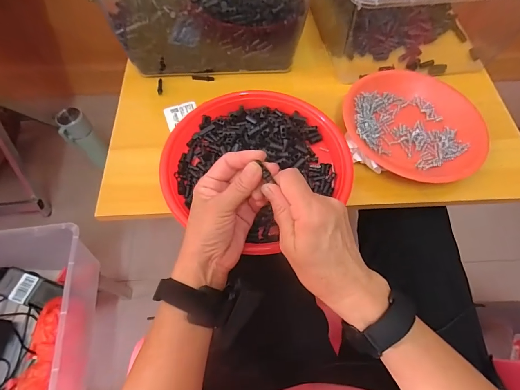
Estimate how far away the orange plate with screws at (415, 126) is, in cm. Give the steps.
Opposite edges: (345, 126), (486, 126)
Actual span ≈ 19.9 cm
Span in the image = 486 − 345 = 141 px
Focal length ≈ 310 px
Depth = focal length × actual span ÷ span in the image = 310 × 19.9 ÷ 141 = 43.8 cm
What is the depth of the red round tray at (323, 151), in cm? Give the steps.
Opposite edges: (158, 172), (354, 172)
Actual span ≈ 25.9 cm
Span in the image = 354 − 158 = 196 px
Depth = focal length × actual span ÷ span in the image = 310 × 25.9 ÷ 196 = 41.0 cm
